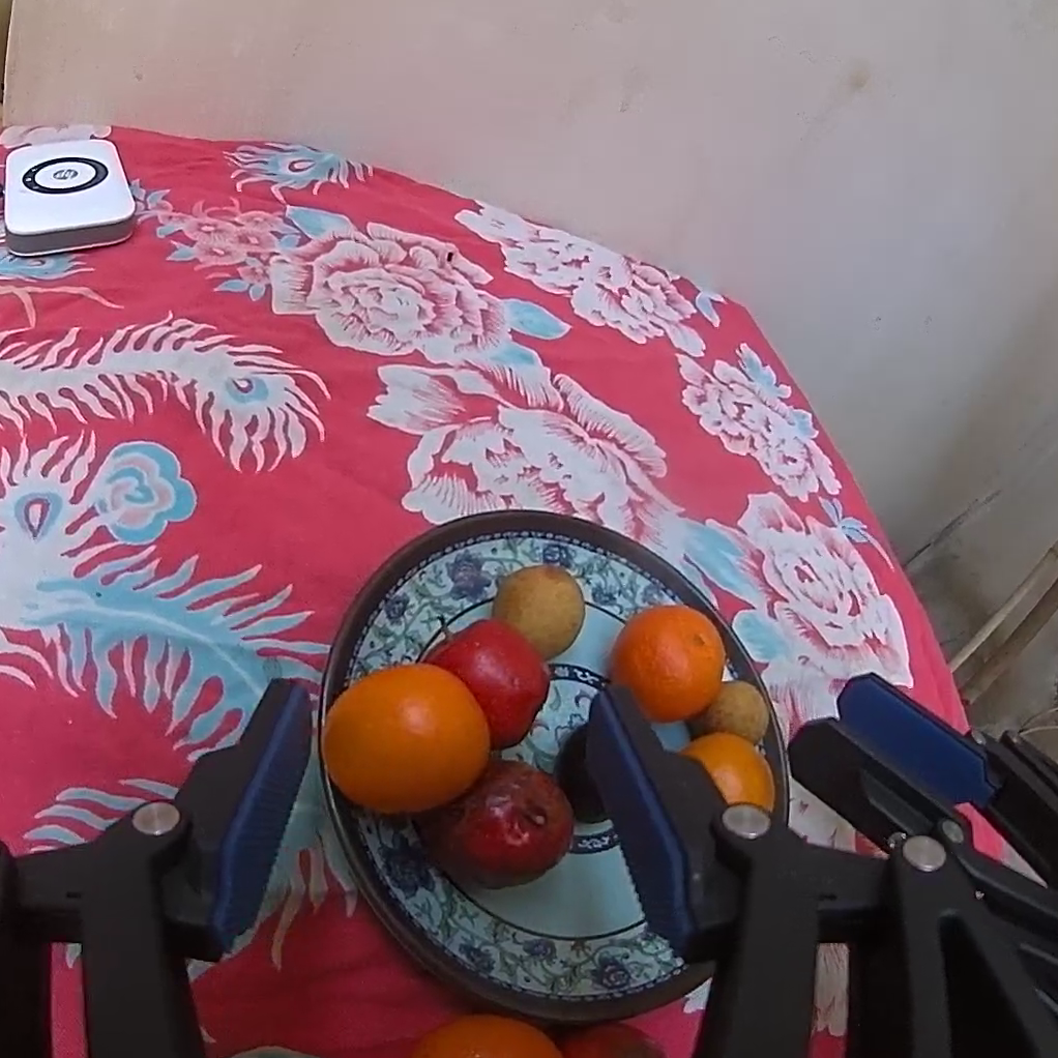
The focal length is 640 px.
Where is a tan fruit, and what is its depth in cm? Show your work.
Location: (537, 598)
Edge pixels: (507, 575), (578, 633)
Apparent span = sqrt((578 - 507)**2 + (633 - 575)**2) = 92 px
Actual span ~ 2.5 cm
Distance from the camera = focal length * actual span / apparent span = 640 * 2.5 / 92 = 17.4 cm
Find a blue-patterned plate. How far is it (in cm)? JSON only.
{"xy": [555, 948], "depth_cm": 13.1}
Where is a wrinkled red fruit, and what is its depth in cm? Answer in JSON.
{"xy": [503, 831], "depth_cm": 11.9}
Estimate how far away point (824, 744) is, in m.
0.127
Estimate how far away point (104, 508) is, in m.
0.160
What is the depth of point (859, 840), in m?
0.187
